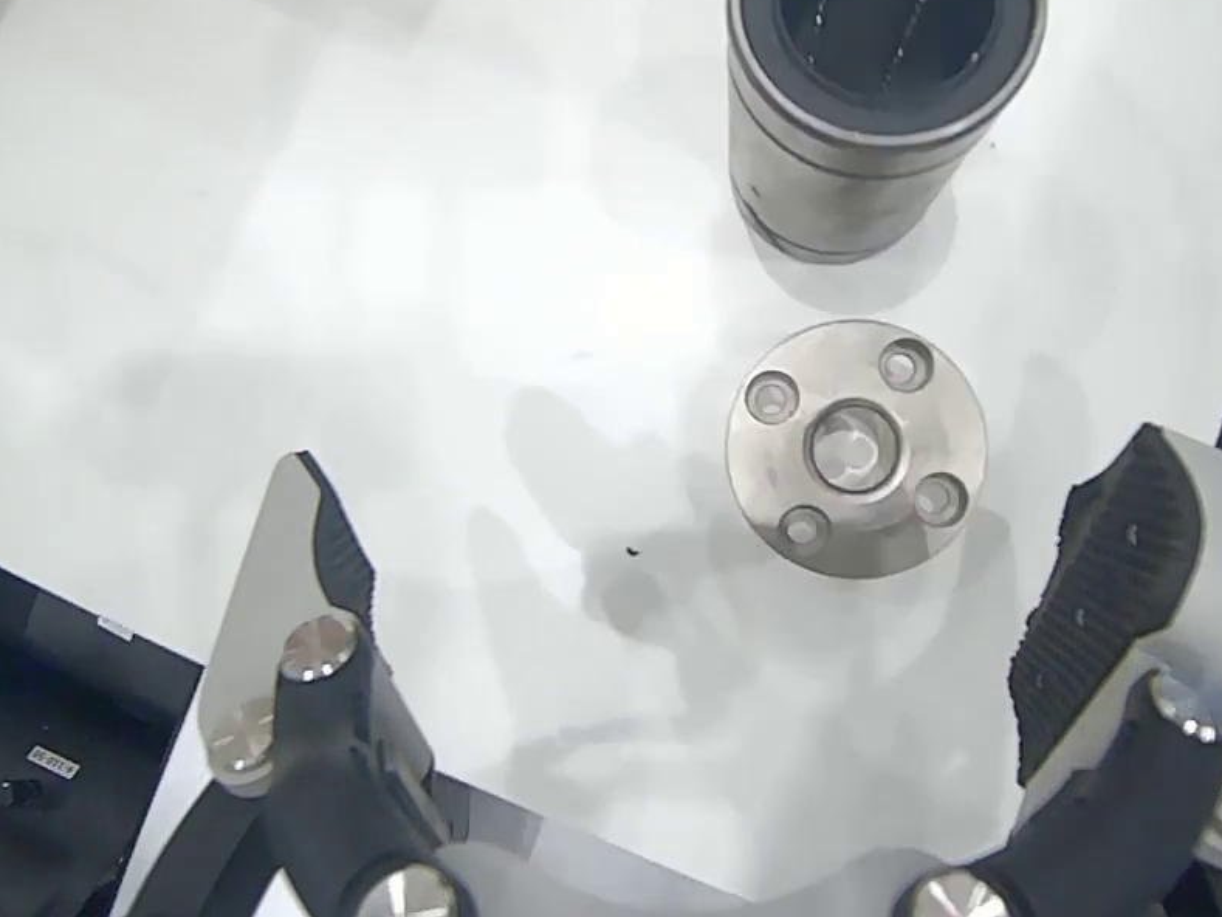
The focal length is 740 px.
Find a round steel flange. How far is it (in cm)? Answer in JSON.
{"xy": [854, 463], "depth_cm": 17.5}
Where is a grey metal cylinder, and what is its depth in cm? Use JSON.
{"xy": [878, 56], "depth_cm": 15.1}
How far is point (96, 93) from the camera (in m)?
0.197
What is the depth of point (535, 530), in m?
0.187
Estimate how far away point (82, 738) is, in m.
0.534
